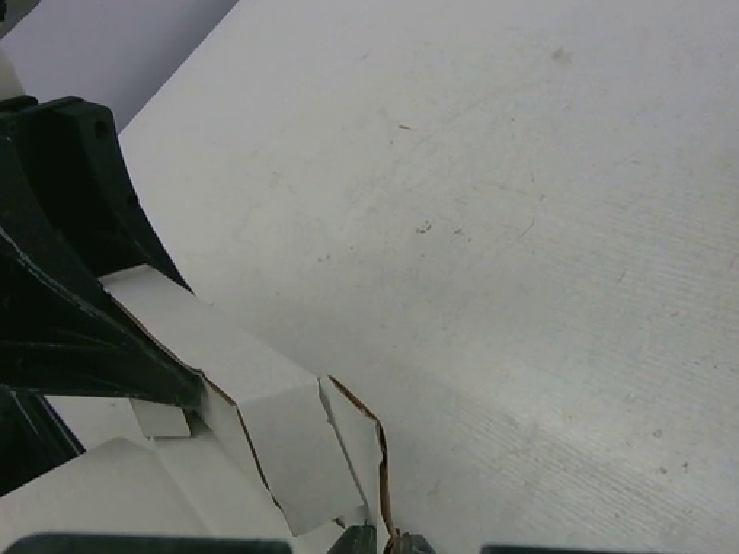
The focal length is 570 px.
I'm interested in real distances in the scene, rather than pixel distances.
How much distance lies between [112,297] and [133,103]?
420mm

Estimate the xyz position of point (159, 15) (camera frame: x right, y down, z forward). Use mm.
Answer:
(-202, -252, 565)

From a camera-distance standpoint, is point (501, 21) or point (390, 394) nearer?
point (390, 394)

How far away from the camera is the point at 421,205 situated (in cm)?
34.5

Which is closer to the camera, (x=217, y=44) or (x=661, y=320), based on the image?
(x=661, y=320)

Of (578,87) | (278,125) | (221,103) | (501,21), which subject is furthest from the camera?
(221,103)

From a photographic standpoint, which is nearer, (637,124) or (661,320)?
(661,320)

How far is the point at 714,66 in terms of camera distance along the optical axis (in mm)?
298

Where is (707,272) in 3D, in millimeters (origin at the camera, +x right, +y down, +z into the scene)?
(157, -2, 260)

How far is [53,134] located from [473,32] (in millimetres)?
272

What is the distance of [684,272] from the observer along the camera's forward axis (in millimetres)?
264

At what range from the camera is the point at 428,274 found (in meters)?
0.324

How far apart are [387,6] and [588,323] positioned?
285 millimetres

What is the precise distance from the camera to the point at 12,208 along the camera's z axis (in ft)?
0.608

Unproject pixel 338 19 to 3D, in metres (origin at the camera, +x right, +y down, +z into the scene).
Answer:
(-0.024, -0.197, 0.447)

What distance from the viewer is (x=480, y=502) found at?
0.264 meters

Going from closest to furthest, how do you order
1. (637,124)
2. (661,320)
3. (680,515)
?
(680,515) < (661,320) < (637,124)

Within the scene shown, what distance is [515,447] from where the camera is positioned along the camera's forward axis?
267 mm

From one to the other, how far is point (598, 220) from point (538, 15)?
0.503 ft

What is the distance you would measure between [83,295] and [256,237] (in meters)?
0.199

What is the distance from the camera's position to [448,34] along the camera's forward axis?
1.282 feet

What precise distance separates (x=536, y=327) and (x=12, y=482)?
1.177 feet

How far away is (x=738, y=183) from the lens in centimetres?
27.0
